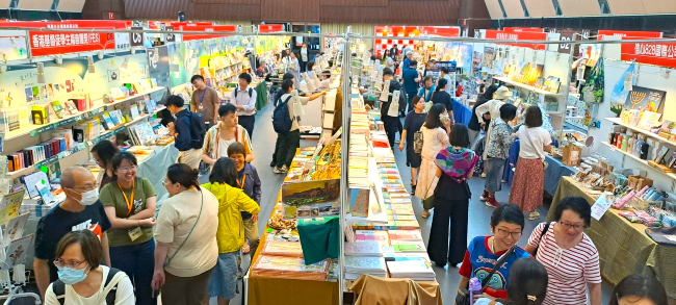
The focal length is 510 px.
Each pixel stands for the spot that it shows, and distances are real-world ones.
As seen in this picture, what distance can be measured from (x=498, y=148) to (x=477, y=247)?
13.3 feet

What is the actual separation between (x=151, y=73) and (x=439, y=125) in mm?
5124

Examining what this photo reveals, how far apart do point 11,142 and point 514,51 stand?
879 cm

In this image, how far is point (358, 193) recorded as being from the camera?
10.9ft

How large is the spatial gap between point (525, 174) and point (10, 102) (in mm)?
5932

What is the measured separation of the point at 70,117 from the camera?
611cm

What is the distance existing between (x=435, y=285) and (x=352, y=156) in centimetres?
104

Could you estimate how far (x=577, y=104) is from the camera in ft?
25.6

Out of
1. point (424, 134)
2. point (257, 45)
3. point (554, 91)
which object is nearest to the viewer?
point (424, 134)

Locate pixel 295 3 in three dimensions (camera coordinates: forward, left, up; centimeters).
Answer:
(2169, 178, 627)

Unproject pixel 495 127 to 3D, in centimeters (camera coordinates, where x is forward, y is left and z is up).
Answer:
(681, -209, 33)

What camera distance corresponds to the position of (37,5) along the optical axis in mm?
19625

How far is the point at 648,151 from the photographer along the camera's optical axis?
5566mm

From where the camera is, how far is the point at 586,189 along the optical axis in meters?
5.74

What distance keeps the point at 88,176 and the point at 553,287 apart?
287 cm

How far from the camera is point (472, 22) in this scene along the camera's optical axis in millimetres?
20344

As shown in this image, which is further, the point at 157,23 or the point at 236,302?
the point at 157,23

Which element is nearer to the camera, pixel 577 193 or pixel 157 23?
pixel 577 193

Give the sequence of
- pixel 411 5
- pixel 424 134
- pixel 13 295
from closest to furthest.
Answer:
pixel 13 295 → pixel 424 134 → pixel 411 5

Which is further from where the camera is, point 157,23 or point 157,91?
point 157,23

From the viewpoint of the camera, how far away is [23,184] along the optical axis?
206 inches

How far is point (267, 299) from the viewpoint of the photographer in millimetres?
3672

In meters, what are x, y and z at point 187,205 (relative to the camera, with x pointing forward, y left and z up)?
(3.35, 0.98, -0.35)
